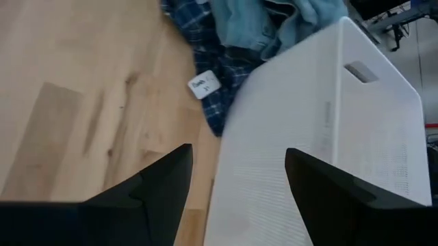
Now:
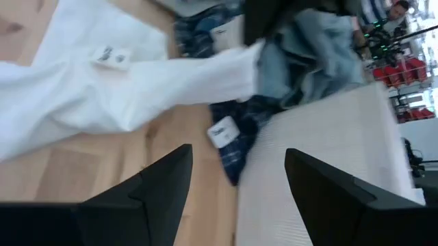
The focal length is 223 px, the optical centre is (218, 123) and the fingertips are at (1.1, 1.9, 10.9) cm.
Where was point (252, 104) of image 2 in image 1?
[233, 58]
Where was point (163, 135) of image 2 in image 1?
[143, 83]
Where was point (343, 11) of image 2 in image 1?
out of view
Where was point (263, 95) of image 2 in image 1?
[242, 47]
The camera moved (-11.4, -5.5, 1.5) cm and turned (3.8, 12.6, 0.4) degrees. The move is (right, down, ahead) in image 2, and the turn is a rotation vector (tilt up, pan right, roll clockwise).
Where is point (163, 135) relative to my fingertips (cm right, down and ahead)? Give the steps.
In image 1: (143, 83)
Lens distortion: small
Without the rotation = (143, 83) rotated by (-3.8, -12.6, -0.4) degrees = (84, 95)
Disparity in x = 84 - 163 = -79 px
Pixels from centre = 84 - 218 = -134 px
Depth = (focal length × move right - pixels from centre × move ahead) / disparity = (223 × (-11.4) - (-134) × 1.5) / (-79) = (-2542.2 - (-201)) / (-79) = -2341.2 / (-79) = 29.6 cm
Right of the camera = (x - centre x) × depth / focal length = (163 - 218) × 29.6 / 223 = -7.3 cm
Down from the camera = (y - centre y) × depth / focal length = (135 - 123) × 29.6 / 223 = 1.6 cm
From the fingertips = (right, down, depth) - fingertips = (-7.3, 1.6, 29.6) - (1.1, 1.9, 10.9) = (-8.4, -0.3, 18.7) cm
Would closing now pinch that exact spot? no
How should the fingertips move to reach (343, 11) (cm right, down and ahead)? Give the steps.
In image 1: out of view, so can't triangulate
Estimated depth ≈ 22.2 cm
Right of the camera ≈ 12.6 cm
Down from the camera ≈ -11.3 cm
From the fingertips = (right, down, depth) - fingertips = (12.6, -11.3, 22.2) - (1.1, 1.9, 10.9) = (11.5, -13.2, 11.3) cm
Would closing now pinch that exact spot? no
